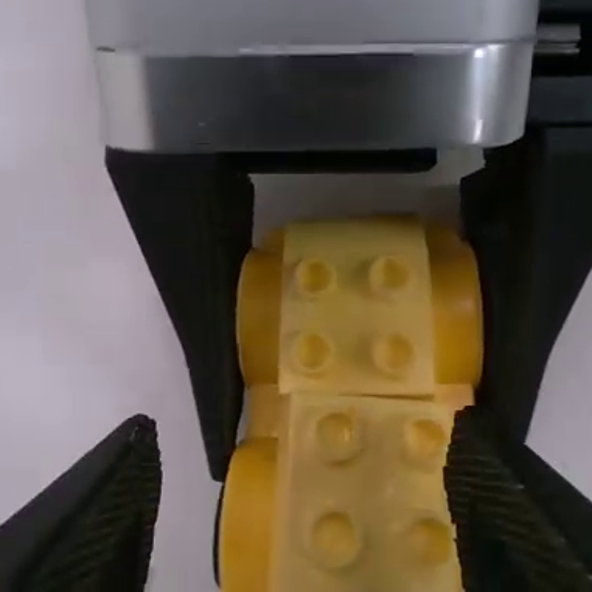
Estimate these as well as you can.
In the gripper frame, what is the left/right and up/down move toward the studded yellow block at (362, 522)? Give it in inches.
Right: 0.4 inches, down: 1.0 inches
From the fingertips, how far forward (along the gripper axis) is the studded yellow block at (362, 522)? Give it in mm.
6 millimetres
